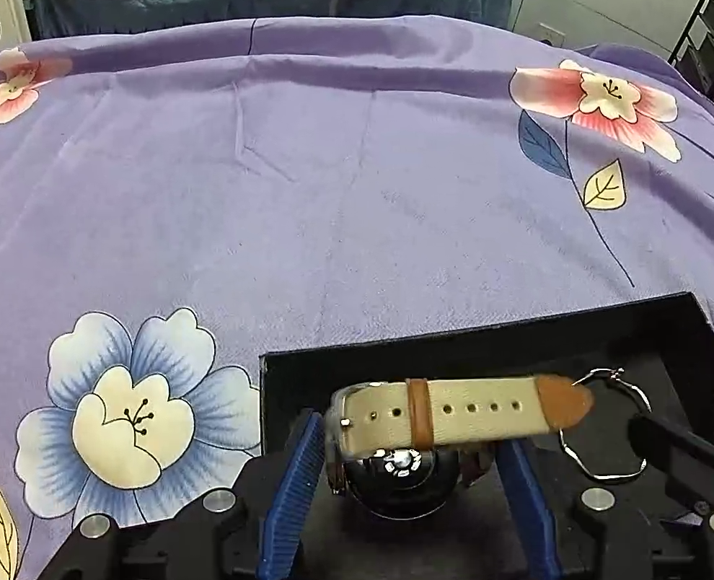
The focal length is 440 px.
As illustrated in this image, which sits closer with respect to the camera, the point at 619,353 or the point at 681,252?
the point at 619,353

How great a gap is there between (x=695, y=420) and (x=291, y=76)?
1.176 ft

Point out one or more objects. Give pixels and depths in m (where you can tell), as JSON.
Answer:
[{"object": "cloth", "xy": [266, 192], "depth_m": 0.259}, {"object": "silver hoop bracelet", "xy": [606, 430]}, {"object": "black tray", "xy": [692, 336], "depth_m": 0.163}]

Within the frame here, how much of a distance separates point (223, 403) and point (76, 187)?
0.20 meters

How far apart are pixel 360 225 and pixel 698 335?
184 mm

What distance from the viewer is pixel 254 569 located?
0.202 feet

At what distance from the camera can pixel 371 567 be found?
14.5 centimetres

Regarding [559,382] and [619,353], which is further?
[619,353]

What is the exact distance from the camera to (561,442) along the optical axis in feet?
0.55

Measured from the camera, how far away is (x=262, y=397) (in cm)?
14.4

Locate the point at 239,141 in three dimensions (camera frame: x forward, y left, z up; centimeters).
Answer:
(28.7, 8.3, 10.2)

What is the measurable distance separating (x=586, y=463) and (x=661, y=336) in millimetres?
78

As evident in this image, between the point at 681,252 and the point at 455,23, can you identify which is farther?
the point at 455,23

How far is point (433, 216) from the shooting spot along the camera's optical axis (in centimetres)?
24.6

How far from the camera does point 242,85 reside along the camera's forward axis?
32.4 centimetres

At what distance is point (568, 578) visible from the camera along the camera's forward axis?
0.178ft

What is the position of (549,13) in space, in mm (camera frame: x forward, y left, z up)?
(1016, -533, 818)

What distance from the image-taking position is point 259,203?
254mm
